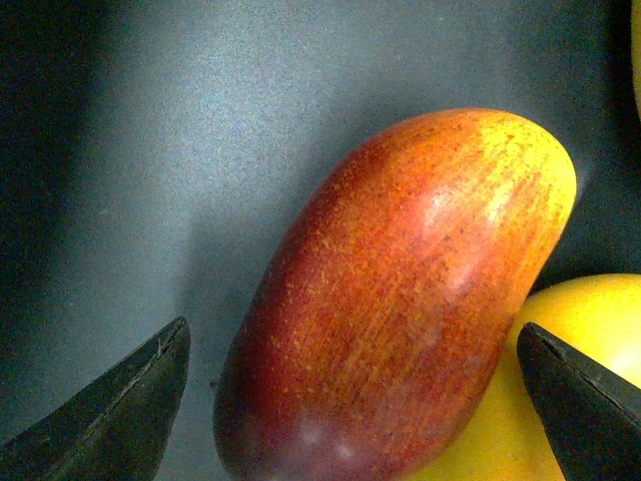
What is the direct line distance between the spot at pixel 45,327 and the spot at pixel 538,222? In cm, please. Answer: 15.1
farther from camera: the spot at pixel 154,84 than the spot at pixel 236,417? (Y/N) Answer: Y
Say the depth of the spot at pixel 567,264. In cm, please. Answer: 13.1
